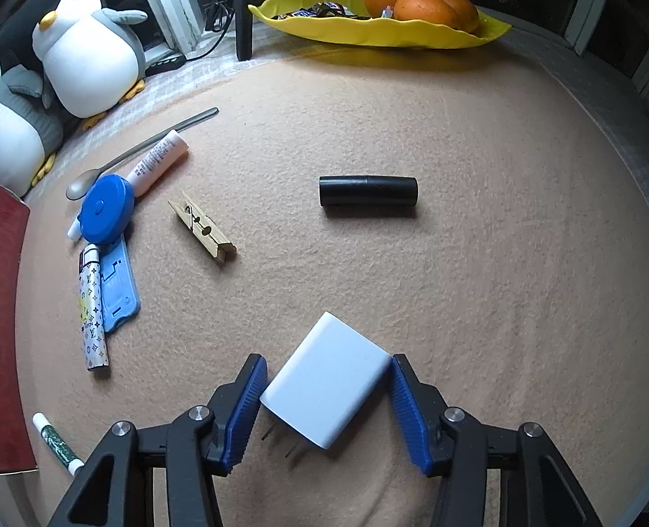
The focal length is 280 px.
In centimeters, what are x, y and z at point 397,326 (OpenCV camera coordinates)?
(3.5, 3.0, 12.8)

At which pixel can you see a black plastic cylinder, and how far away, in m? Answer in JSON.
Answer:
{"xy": [368, 191], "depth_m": 0.140}

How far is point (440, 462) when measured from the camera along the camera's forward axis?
0.182ft

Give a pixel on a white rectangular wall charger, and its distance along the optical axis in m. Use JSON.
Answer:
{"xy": [326, 383], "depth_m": 0.100}

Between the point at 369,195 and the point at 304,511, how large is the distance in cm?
16.7

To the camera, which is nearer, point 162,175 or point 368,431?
point 368,431

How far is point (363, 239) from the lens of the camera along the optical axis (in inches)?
5.72

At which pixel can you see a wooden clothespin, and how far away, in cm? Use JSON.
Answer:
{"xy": [201, 233], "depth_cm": 14.1}

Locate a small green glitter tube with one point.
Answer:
(56, 444)

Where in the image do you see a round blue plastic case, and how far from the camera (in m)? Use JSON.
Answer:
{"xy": [106, 210], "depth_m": 0.141}

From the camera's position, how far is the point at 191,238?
154 millimetres

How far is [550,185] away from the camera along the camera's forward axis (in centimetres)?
15.4

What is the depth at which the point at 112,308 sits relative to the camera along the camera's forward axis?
0.449 feet

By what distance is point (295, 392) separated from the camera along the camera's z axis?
0.322ft

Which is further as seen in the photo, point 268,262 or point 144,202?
point 144,202

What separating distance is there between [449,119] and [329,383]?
0.653 feet

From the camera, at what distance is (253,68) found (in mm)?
221

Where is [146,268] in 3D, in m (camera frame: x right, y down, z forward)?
(-0.111, 0.001, 0.149)

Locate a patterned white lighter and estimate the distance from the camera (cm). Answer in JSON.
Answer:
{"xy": [91, 317], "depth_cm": 12.5}

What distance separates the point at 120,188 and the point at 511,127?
0.985 ft

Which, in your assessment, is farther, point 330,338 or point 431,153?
point 431,153

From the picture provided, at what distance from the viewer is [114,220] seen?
0.141 m

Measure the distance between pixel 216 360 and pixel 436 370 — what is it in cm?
10.9
